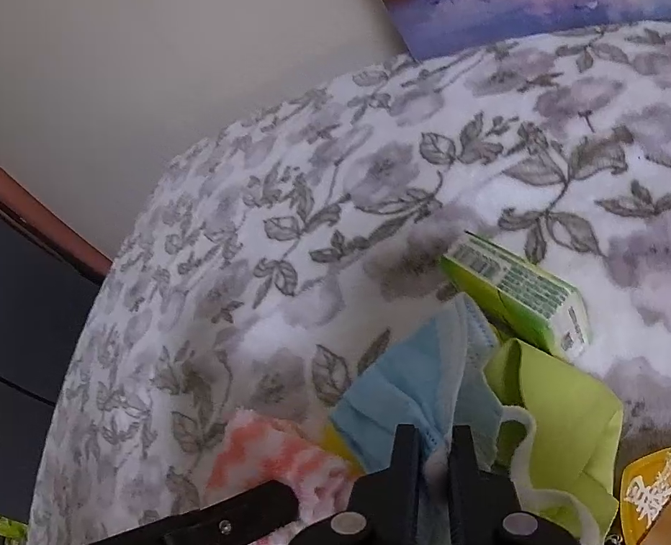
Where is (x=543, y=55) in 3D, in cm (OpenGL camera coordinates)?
(16.3, 18.9, -31.0)

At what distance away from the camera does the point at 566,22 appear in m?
0.31

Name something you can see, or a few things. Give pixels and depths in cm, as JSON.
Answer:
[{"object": "lime cloth", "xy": [555, 411], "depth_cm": 13.2}, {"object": "green box", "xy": [516, 291], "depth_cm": 16.4}, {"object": "blue mask", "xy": [411, 381], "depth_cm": 16.4}]

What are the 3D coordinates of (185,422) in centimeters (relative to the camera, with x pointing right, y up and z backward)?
(-12.5, -11.5, -32.9)

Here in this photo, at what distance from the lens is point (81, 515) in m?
0.38

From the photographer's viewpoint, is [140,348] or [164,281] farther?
[164,281]

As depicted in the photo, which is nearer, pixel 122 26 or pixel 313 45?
pixel 313 45

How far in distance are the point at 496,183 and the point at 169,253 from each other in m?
0.41

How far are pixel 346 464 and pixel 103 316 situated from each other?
0.54 meters

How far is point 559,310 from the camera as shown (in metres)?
0.15

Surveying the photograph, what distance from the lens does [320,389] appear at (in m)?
0.26

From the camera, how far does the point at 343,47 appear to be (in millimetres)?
502

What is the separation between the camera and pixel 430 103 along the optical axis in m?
0.36

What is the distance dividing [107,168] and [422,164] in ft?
2.92

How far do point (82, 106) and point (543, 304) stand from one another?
94.4 cm

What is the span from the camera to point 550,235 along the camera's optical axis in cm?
21.9

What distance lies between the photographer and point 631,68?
0.25m

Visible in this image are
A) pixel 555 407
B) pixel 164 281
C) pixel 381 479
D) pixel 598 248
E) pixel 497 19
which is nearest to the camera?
pixel 381 479
